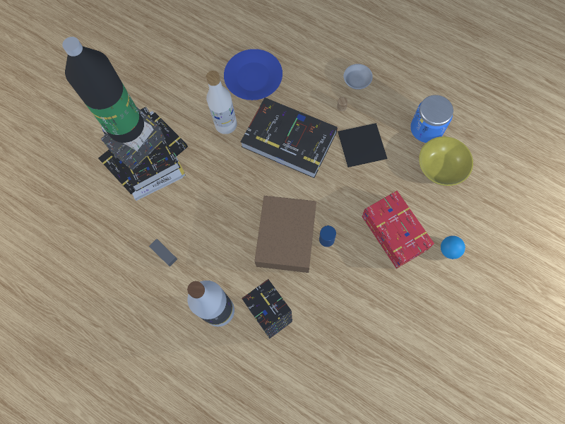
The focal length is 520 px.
(1) depth from camera for the tile located at (362, 145)
Measure in feet.
Solution: About 4.5 ft
(2) does point (114, 59) sit further than 2 ft away from the lens
Write 1 for yes and 0 for no.
Solution: 1
(3) What is the distance between the camera and point (398, 64)? Measure in feet.
Solution: About 4.8 ft
(4) Let me know the depth of the bottle located at (220, 104). Measure in feet.
Solution: About 4.1 ft
(5) Depth of the bowl located at (358, 76) from the viewer? Measure in feet.
Solution: About 4.7 ft
(6) Depth to point (382, 220), please. Measure in feet.
Solution: About 4.1 ft
(7) Say the depth of point (62, 403). Measure in feet.
Solution: About 3.9 ft
(8) what is distance of point (218, 229) to the camera
Measure in feet.
Solution: About 4.3 ft
